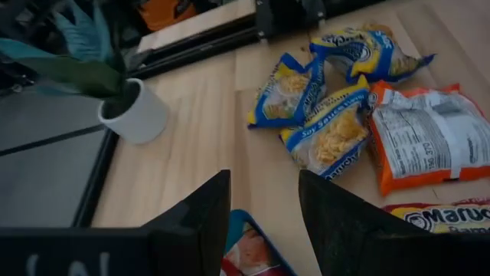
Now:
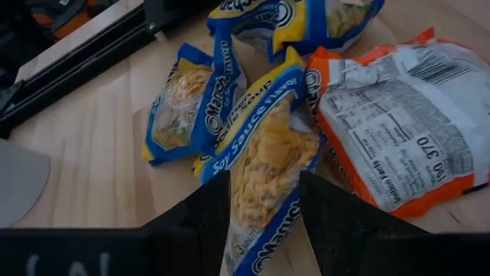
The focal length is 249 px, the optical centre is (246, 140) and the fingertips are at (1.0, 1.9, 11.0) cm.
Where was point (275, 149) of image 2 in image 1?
[346, 128]
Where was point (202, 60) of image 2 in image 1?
[294, 67]
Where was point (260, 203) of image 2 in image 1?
[331, 153]
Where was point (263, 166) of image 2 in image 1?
[337, 135]
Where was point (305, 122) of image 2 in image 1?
[361, 122]
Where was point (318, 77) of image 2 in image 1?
[376, 97]
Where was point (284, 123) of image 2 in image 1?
[353, 117]
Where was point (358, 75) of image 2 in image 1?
[400, 102]
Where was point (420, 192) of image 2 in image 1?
[417, 171]
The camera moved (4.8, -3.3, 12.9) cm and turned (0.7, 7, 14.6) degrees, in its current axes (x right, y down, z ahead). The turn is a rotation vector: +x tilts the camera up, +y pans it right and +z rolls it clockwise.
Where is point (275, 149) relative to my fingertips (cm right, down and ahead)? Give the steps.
Match in image 1: (346, 128)
Lens distortion: small
Corrected for the turn = (346, 128) rotated by (-0.7, -7, -14.6) degrees = (307, 111)
Disparity in y = 111 - 149 = -38 px
Pixels from centre = 111 - 140 = -29 px
Depth = (focal length * move down - pixels from centre * move ahead) / disparity = (249 * (-3.3) - (-29) * 12.9) / (-38) = (-821.7 - (-374.1)) / (-38) = -447.6 / (-38) = 11.8 cm
Right of the camera = (x - centre x) * depth / focal length = (275 - 246) * 11.8 / 249 = 1.4 cm
Down from the camera = (y - centre y) * depth / focal length = (149 - 140) * 11.8 / 249 = 0.4 cm
From the fingertips = (right, down, depth) - fingertips = (1.4, 0.4, 11.8) - (1.0, 1.9, 11.0) = (0.4, -1.5, 0.8) cm
Would closing now pinch that exact spot? maybe
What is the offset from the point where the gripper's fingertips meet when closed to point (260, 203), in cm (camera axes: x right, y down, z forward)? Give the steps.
Match in image 1: (331, 153)
Lens distortion: small
Corrected for the turn = (331, 153) rotated by (-0.7, -7, -14.6) degrees = (299, 138)
Disparity in y = 138 - 203 = -65 px
Pixels from centre = 138 - 140 = -2 px
Depth = (focal length * move down - pixels from centre * move ahead) / disparity = (249 * (-3.3) - (-2) * 12.9) / (-65) = (-821.7 - (-25.8)) / (-65) = -795.9 / (-65) = 12.2 cm
Right of the camera = (x - centre x) * depth / focal length = (260 - 246) * 12.2 / 249 = 0.7 cm
Down from the camera = (y - centre y) * depth / focal length = (203 - 140) * 12.2 / 249 = 3.1 cm
From the fingertips = (right, down, depth) - fingertips = (0.7, 3.1, 12.2) - (1.0, 1.9, 11.0) = (-0.3, 1.2, 1.2) cm
Would closing now pinch that exact spot? maybe
